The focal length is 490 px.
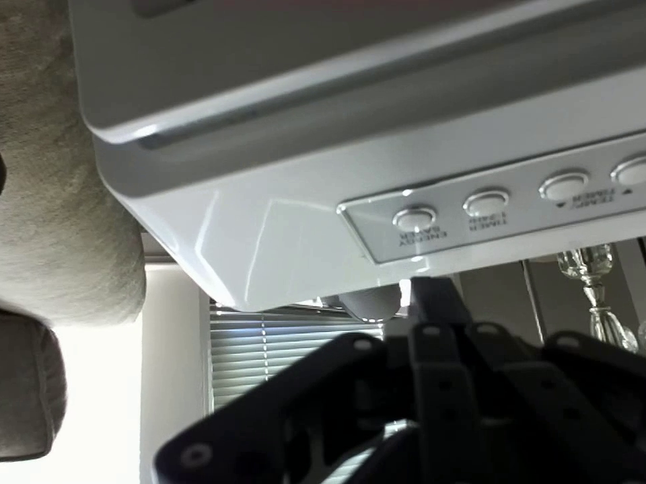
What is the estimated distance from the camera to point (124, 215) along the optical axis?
60.5 cm

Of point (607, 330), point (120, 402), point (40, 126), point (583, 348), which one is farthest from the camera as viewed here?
point (120, 402)

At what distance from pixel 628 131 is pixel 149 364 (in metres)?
1.115

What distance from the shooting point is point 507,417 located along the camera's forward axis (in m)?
0.099

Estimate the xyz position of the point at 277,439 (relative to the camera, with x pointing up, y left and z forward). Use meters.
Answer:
(-0.037, 0.008, 0.091)

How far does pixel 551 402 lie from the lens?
0.294 feet

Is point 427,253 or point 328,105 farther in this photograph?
point 427,253

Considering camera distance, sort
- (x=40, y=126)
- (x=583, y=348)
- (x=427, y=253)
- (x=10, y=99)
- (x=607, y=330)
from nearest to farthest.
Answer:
(x=583, y=348) → (x=427, y=253) → (x=10, y=99) → (x=40, y=126) → (x=607, y=330)

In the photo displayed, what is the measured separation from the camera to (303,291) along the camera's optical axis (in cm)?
22.8

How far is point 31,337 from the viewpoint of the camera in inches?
28.56

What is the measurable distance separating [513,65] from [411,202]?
55 mm

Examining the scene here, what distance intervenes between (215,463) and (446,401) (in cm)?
4.3

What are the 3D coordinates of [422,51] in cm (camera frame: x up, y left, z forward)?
(5.0, -2.6, 12.9)

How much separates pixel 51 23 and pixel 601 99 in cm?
30.2

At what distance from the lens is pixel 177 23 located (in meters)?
0.147

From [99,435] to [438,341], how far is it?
1.100m

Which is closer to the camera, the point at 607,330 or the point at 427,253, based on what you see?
the point at 427,253

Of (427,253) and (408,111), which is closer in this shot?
(408,111)

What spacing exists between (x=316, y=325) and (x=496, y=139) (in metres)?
1.153

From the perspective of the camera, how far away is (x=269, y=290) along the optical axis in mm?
227

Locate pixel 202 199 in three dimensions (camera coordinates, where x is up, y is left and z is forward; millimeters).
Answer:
(14, 40, 168)

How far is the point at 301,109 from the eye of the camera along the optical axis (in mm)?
152

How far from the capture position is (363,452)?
0.120 meters
